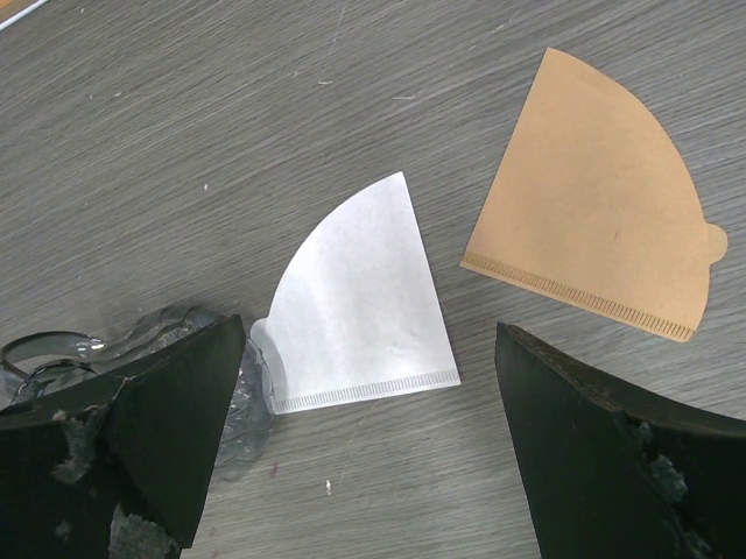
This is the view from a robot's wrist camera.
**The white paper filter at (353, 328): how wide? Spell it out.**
Four inches

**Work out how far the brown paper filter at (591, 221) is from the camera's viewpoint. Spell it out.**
Nine inches

